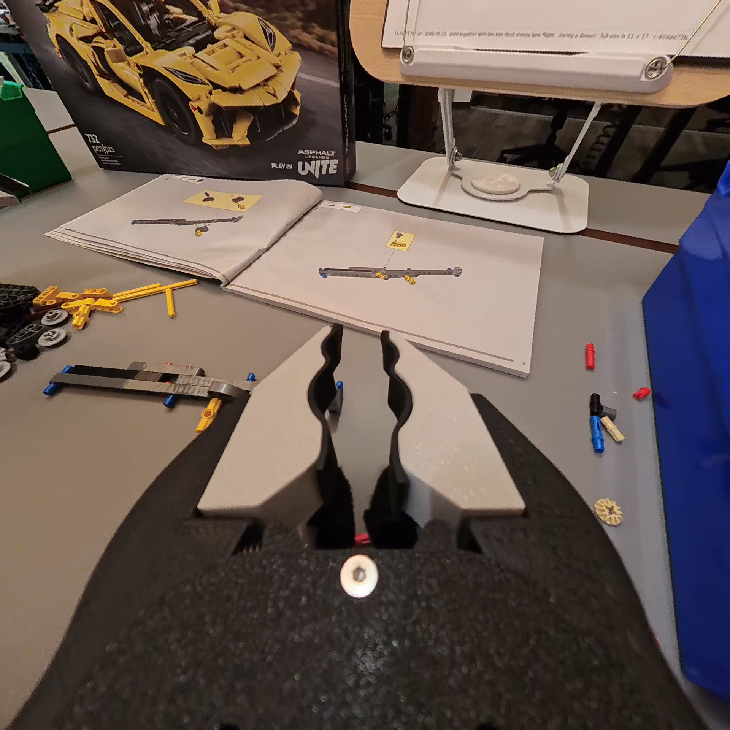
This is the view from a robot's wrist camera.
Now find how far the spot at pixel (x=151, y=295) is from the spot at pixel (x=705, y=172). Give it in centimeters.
271.7 cm
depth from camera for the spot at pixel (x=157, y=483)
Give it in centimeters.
6.9 cm
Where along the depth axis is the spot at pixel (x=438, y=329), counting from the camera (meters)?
0.247 m
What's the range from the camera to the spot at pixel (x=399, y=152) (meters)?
0.500 m
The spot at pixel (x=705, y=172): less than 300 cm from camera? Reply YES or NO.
YES
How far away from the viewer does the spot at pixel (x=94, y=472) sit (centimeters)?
18.1 cm
